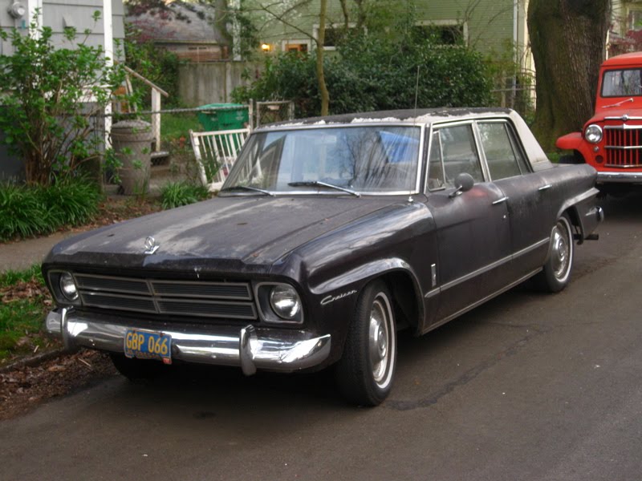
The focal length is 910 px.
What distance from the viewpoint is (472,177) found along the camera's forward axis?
6.24m

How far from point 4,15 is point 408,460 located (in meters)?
9.06

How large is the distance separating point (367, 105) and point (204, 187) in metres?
4.40

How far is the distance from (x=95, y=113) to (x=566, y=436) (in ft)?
27.8

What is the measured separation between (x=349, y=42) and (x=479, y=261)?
39.3 feet

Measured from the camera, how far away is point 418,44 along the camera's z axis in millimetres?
19438

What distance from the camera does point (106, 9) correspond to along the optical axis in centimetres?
1267

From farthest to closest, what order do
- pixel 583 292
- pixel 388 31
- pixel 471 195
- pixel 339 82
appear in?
pixel 388 31, pixel 339 82, pixel 583 292, pixel 471 195

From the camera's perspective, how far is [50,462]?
459cm

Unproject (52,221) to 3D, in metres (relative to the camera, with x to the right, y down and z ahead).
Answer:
(-3.00, -0.21, 10.19)

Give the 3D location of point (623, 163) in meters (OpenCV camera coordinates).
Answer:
(3.88, -0.99, 11.71)

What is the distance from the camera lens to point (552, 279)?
765 cm

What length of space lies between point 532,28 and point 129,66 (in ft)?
29.3

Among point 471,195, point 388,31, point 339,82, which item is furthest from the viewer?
point 388,31

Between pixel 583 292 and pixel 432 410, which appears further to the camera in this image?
pixel 583 292

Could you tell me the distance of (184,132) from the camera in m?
16.2

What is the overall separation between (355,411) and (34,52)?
7125mm

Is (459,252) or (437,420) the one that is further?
(459,252)

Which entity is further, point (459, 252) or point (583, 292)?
point (583, 292)

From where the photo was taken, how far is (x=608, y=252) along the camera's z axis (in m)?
9.59

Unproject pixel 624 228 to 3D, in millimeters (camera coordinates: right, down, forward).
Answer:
(3710, -142, 11141)

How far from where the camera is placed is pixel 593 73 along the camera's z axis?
16.2m

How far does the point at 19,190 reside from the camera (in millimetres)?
10430
